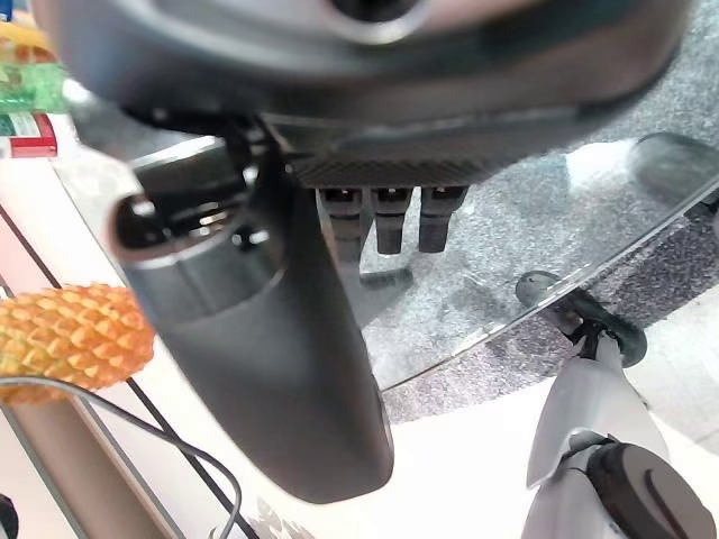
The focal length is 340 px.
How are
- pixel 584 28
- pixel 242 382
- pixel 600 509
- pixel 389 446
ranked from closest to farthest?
pixel 584 28
pixel 242 382
pixel 389 446
pixel 600 509

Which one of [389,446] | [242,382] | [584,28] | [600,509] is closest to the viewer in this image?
[584,28]

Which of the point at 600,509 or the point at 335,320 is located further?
the point at 600,509

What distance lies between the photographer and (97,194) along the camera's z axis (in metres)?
0.491

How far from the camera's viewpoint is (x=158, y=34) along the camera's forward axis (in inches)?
1.68

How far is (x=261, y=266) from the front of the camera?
0.194ft

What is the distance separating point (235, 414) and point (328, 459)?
0.027 metres

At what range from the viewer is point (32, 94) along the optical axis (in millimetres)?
394

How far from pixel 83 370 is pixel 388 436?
0.919 ft

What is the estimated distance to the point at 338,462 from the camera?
0.086 metres

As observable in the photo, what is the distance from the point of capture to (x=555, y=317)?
23.38 inches

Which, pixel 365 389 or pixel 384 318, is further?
pixel 384 318

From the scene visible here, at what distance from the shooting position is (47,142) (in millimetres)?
430

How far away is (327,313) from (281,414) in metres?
0.025

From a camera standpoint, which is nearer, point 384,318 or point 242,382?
point 242,382

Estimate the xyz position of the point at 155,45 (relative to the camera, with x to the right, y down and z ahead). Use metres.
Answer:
(-0.025, -0.030, 0.044)

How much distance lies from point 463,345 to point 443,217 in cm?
17.8

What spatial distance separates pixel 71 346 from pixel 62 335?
0.011 meters

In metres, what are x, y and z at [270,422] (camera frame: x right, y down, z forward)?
(-0.018, 0.031, 0.074)

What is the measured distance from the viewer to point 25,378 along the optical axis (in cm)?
22.9

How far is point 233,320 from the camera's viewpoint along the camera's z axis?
0.060 metres

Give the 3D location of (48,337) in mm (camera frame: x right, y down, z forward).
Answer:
(-228, 43, 254)

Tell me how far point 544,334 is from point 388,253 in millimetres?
591
